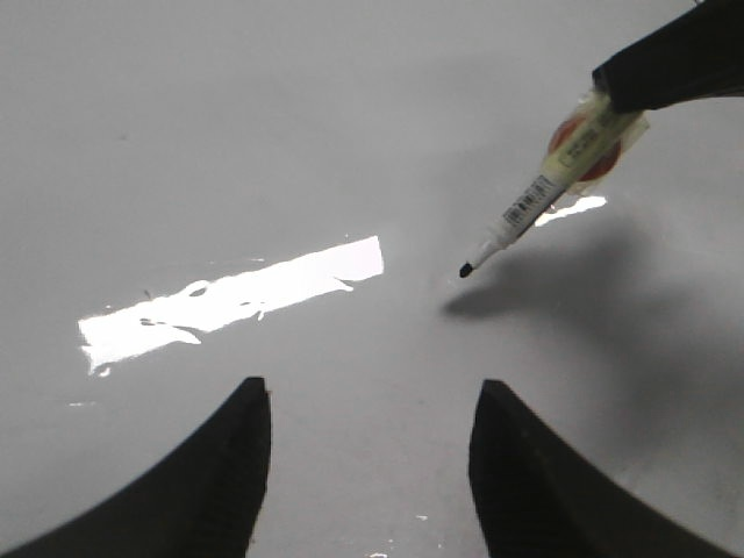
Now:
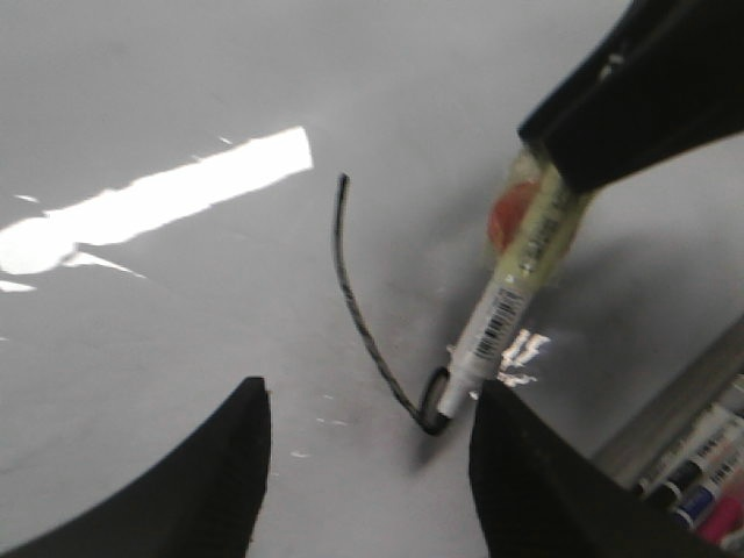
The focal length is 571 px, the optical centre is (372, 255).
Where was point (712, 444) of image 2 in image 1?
out of view
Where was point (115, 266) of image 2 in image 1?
hidden
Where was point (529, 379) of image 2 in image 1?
hidden
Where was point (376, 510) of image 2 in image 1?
out of view
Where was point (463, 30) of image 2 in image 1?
hidden
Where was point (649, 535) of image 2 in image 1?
on the gripper
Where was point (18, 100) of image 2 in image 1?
[189, 247]
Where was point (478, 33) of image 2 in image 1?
hidden
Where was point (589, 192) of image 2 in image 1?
moved
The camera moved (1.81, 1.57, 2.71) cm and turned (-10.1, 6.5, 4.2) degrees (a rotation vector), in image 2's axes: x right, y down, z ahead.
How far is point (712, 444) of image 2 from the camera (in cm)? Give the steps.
Match in image 1: out of view, so can't triangulate
Depth by eye ~ 44.7 cm
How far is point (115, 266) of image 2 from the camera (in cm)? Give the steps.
Match in image 1: hidden, so can't triangulate
Depth by eye ~ 19.8 cm
